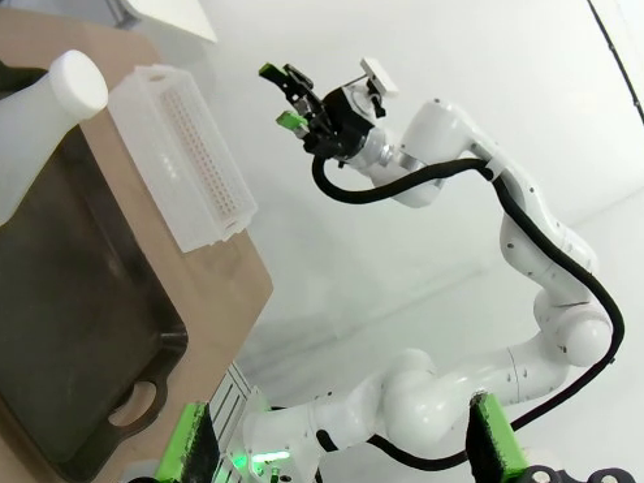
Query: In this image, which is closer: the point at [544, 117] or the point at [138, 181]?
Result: the point at [138, 181]
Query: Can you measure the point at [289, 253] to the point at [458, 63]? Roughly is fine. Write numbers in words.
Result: eighty-five centimetres
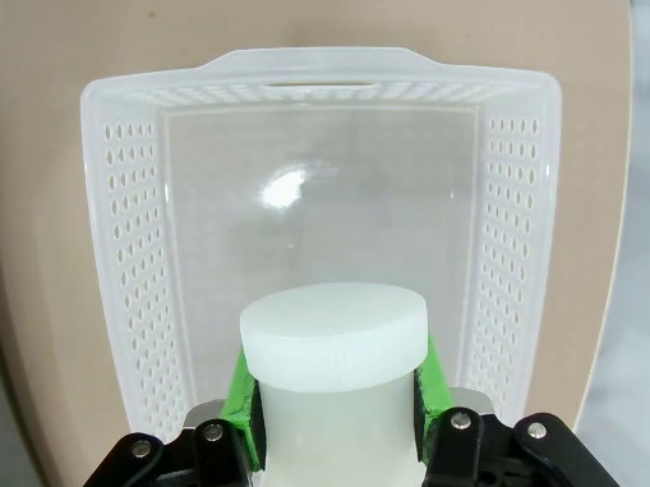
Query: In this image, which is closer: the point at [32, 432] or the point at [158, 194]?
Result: the point at [158, 194]
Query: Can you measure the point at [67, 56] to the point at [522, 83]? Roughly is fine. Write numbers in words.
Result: twenty-six centimetres
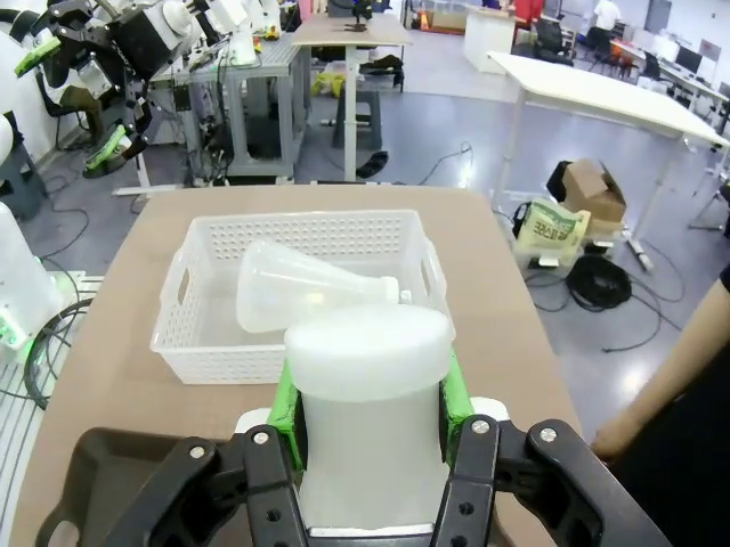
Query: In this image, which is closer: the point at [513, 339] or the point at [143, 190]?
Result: the point at [513, 339]
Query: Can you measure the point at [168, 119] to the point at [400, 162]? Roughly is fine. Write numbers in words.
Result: one hundred seventy centimetres
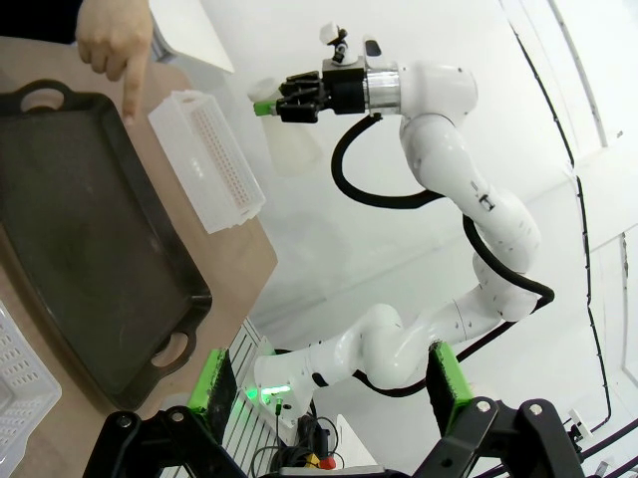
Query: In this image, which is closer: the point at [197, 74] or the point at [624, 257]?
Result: the point at [197, 74]
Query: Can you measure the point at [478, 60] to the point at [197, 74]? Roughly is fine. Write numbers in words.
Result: one hundred sixteen centimetres
